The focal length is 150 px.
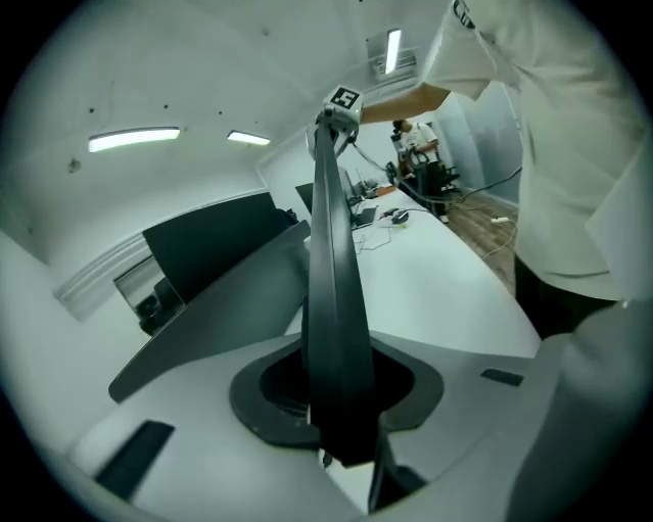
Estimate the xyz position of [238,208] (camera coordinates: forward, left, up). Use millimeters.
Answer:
(561, 357, 210)

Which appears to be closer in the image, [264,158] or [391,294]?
[391,294]

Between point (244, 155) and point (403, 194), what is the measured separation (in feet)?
14.57

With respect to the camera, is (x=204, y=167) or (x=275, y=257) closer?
(x=275, y=257)

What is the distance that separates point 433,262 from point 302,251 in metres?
0.49

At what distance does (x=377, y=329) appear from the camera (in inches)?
12.86

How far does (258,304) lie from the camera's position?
0.40 metres

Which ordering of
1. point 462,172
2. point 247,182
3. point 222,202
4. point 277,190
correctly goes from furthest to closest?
point 277,190 → point 247,182 → point 462,172 → point 222,202

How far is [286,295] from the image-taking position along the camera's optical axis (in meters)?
0.51

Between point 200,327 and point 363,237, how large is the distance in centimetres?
83.4

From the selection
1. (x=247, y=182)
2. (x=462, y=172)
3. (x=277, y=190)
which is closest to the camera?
(x=462, y=172)

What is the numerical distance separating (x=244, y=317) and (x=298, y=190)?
987mm

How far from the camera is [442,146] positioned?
2731mm

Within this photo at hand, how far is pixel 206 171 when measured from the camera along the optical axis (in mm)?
2669

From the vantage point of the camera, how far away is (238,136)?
2.22 meters

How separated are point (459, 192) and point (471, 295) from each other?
4.25 metres

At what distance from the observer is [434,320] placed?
26.9 cm

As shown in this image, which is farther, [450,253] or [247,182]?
[247,182]

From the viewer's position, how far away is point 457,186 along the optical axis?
2941mm

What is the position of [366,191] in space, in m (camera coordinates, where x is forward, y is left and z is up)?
(2.120, -0.587, 1.027)

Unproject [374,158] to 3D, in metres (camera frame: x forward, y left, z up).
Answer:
(3.266, -1.172, 2.504)

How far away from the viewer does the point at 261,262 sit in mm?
442

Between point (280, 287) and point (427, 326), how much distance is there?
16.61 inches
